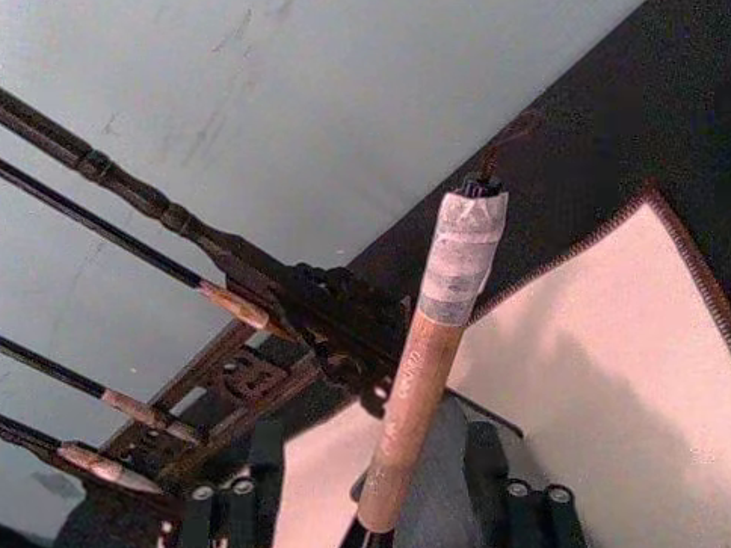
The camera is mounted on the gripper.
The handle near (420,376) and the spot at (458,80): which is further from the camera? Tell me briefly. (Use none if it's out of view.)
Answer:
The spot at (458,80).
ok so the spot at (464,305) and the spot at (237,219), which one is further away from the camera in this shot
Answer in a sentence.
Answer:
The spot at (237,219) is the more distant one.
